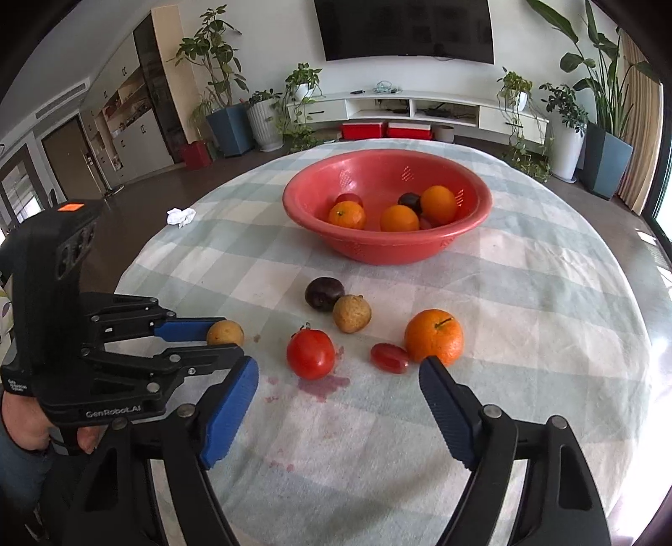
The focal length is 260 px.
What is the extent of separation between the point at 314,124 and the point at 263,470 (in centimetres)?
246.1

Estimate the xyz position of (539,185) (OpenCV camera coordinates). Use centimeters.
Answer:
(34.1, -18.0, 30.5)

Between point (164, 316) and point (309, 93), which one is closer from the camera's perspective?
point (164, 316)

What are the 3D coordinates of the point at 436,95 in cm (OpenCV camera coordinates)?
(73.9, -145.9, 139.0)

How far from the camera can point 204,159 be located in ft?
7.245

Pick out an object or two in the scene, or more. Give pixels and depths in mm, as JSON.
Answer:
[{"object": "tomato", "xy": [310, 352], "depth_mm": 153}]

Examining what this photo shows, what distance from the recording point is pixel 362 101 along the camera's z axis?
174.0 cm

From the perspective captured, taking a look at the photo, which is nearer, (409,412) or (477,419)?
(477,419)

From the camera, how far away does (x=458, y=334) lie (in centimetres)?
14.4

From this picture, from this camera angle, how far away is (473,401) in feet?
0.251

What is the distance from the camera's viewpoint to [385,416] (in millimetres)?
143

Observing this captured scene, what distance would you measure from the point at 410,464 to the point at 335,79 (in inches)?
96.49

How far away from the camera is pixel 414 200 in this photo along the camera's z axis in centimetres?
25.5

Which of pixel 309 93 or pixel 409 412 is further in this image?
pixel 309 93

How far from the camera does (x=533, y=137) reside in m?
1.143

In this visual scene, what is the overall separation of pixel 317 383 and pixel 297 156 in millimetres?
446

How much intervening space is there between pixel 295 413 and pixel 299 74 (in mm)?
2296

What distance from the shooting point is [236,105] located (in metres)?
1.799
